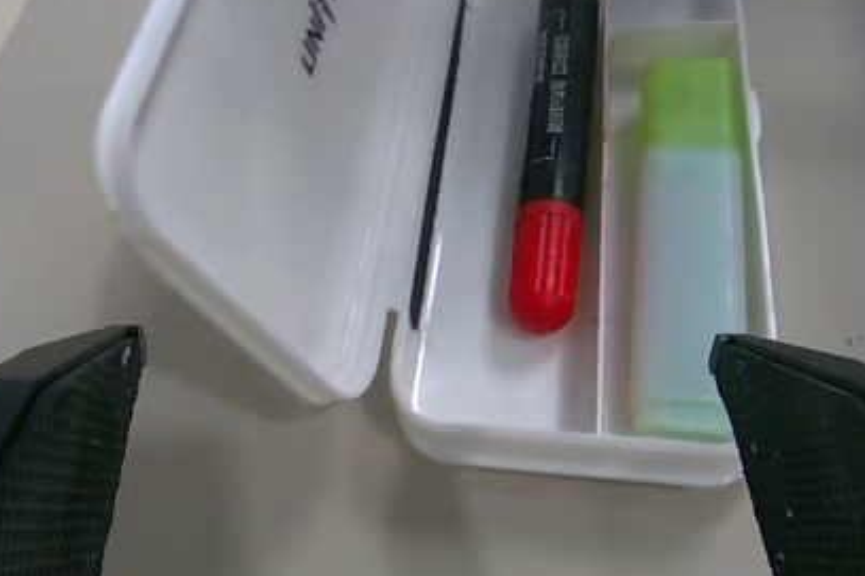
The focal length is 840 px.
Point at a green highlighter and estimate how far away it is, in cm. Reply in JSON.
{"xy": [693, 241], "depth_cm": 20.2}
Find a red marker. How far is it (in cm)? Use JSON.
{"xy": [551, 154], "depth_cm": 21.0}
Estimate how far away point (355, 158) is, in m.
0.204
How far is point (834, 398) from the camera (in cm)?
7.7
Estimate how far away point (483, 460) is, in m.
0.187
